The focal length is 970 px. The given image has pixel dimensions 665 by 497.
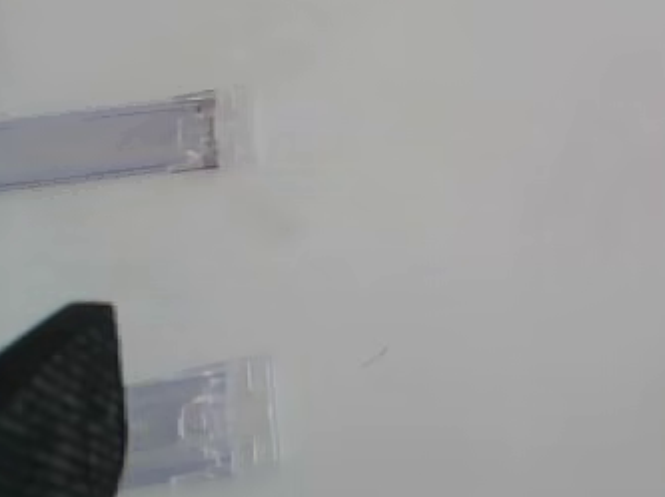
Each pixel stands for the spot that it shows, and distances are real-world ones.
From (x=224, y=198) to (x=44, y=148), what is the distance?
0.079m

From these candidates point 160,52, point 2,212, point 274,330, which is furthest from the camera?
point 160,52

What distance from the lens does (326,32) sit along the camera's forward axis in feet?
1.434

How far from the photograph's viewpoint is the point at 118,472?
12.7 cm

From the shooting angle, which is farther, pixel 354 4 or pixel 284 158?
pixel 354 4

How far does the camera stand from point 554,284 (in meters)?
0.363

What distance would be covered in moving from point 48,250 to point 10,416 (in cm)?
30.0

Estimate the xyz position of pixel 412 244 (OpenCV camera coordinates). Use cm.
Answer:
(3.1, -0.1, 37.5)

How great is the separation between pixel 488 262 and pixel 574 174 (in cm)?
5.6

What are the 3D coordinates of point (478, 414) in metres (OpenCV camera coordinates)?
(0.050, 0.057, 0.338)

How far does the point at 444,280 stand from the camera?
0.366m

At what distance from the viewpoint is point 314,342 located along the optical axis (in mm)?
357

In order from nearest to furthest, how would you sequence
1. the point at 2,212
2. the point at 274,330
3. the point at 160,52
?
the point at 274,330 < the point at 2,212 < the point at 160,52

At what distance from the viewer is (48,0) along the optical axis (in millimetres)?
457

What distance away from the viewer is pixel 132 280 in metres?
0.375

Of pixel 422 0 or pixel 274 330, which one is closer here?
pixel 274 330

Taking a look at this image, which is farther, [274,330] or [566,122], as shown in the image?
[566,122]

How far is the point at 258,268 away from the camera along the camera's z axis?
37.5cm

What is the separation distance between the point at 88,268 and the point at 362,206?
106 mm

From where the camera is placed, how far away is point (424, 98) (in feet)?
1.357

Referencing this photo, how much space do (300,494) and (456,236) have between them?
0.113m

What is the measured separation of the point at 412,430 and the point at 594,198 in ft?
0.394

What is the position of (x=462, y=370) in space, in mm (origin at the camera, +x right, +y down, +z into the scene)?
(46, 43, 347)
